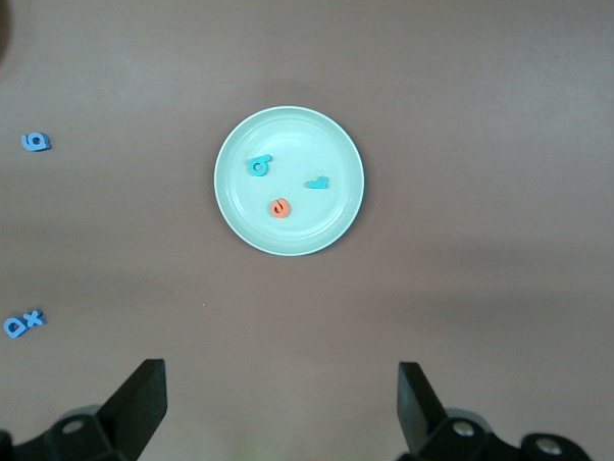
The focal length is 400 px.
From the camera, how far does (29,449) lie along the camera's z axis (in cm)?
10.6

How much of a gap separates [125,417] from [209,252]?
465 millimetres

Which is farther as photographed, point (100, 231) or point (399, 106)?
point (100, 231)

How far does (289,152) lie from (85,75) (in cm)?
29.7

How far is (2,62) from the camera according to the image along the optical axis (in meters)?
0.537

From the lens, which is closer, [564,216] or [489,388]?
[564,216]

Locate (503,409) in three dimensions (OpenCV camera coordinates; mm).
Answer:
(300, 274, 597)

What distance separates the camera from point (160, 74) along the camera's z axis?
20.79 inches

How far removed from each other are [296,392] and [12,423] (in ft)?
1.555

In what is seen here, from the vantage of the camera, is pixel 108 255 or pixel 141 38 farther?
pixel 108 255

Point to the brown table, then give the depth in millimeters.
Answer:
[473, 103], 514 millimeters

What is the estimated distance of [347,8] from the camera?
49.9cm

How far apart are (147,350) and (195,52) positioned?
1.452 feet

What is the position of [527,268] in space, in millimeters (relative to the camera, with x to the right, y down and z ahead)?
(313, 54, 553)

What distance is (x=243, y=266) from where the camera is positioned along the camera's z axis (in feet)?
1.891

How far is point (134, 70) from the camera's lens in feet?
1.736

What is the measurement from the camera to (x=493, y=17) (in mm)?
492

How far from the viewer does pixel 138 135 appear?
54.6 centimetres
